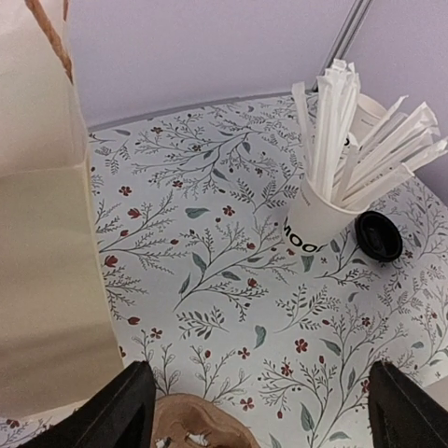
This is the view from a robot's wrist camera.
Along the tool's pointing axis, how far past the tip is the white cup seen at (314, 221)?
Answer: 26.8 cm
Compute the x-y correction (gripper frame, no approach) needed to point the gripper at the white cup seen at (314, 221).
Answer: Right 6.1 cm / down 7.3 cm
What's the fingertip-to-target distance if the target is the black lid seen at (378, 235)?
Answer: 44.7 cm
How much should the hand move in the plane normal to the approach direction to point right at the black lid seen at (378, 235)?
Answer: Right 19.1 cm / down 15.0 cm
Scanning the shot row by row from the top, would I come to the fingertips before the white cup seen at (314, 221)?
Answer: No
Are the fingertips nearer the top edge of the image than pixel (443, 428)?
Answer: Yes
